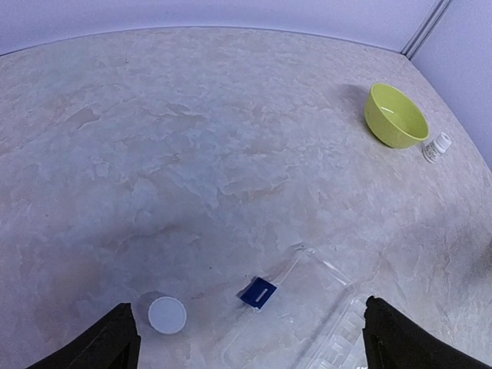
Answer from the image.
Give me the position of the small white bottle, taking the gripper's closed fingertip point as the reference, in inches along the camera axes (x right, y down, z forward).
[12.0, -4.3, 10.6]
